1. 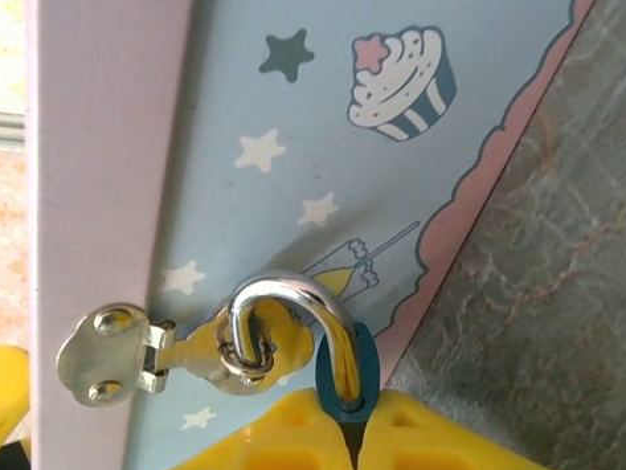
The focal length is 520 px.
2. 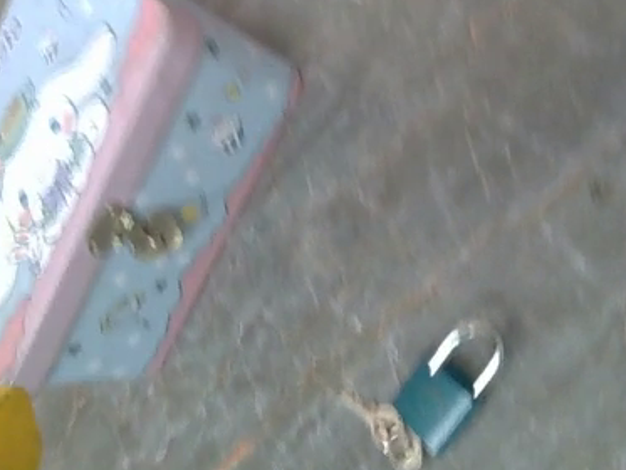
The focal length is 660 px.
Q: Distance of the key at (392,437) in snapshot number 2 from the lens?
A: 24.3 centimeters
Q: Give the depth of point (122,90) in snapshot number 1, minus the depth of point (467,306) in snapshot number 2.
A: -16.0 centimeters
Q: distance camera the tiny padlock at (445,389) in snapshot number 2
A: 21.9 centimeters
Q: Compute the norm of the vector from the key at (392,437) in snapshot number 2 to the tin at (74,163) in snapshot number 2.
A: 15.8 centimeters
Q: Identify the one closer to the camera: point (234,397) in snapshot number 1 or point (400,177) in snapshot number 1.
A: Point (400,177) in snapshot number 1
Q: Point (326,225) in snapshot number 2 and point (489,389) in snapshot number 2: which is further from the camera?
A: Point (326,225) in snapshot number 2
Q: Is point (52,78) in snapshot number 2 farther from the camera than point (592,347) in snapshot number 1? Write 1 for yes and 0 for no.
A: 1
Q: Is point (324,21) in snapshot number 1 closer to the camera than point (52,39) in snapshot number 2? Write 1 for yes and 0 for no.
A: 1
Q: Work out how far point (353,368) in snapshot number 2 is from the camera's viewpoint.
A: 25.7 centimeters
